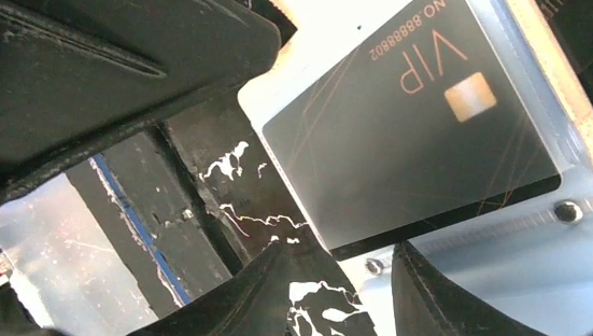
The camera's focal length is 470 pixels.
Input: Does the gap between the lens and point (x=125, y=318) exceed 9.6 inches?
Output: Yes
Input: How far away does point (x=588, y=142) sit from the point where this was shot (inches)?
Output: About 4 inches.
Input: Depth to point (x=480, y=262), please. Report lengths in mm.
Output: Roughly 123 millimeters from the viewpoint.
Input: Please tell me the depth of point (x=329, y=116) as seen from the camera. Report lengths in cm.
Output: Its depth is about 14 centimeters.
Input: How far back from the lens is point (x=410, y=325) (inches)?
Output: Close to 4 inches.
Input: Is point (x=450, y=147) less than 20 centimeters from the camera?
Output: Yes
